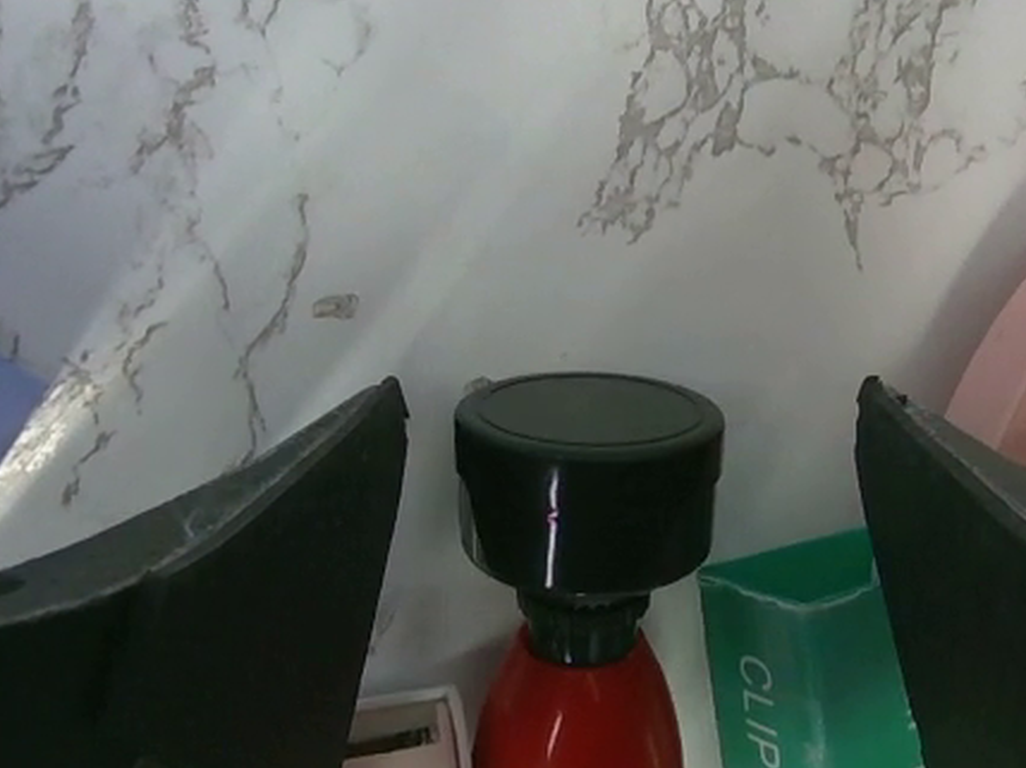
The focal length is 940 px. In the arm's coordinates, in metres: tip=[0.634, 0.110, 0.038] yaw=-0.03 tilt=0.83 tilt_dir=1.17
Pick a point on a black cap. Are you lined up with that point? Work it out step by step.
Black cap: pixel (587, 470)
Going straight down, the gripper lands at: (627, 412)
Gap right in the picture: about -0.012 m
Gap up in the picture: about -0.002 m
Picture right, in the arm's axes = (cos(yaw), sin(yaw)) = (cos(-0.03), sin(-0.03)) = (1.000, -0.030)
Picture up, in the arm's axes = (-sin(yaw), cos(yaw)) = (0.030, 1.000)
Move = gap right * picture right + gap up * picture up = -0.012 * (1.000, -0.030) + (-0.002) * (0.030, 1.000) = (-0.012, -0.002) m
Target = tip + move = (0.634, 0.110) + (-0.012, -0.002) = (0.622, 0.108) m
Distance to move = sqrt((-0.012)^2 + (-0.002)^2) = 0.012 m
Lined up (within 0.02 m)? 0.012 < 0.02, so yes
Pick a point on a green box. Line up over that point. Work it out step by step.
Green box: pixel (816, 728)
Going straight down, the gripper lands at: (627, 412)
Gap right in the picture: about 0.018 m
Gap up in the picture: about -0.041 m
Picture right, in the arm's axes = (cos(yaw), sin(yaw)) = (cos(-0.03), sin(-0.03)) = (1.000, -0.030)
Picture up, in the arm's axes = (-sin(yaw), cos(yaw)) = (0.030, 1.000)
Move = gap right * picture right + gap up * picture up = 0.018 * (1.000, -0.030) + (-0.041) * (0.030, 1.000) = (0.017, -0.042) m
Target = tip + move = (0.634, 0.110) + (0.017, -0.042) = (0.651, 0.068) m
Distance to move = sqrt(0.017^2 + (-0.042)^2) = 0.045 m
Lined up already (within 0.02 m)? 0.045 >= 0.02, so no
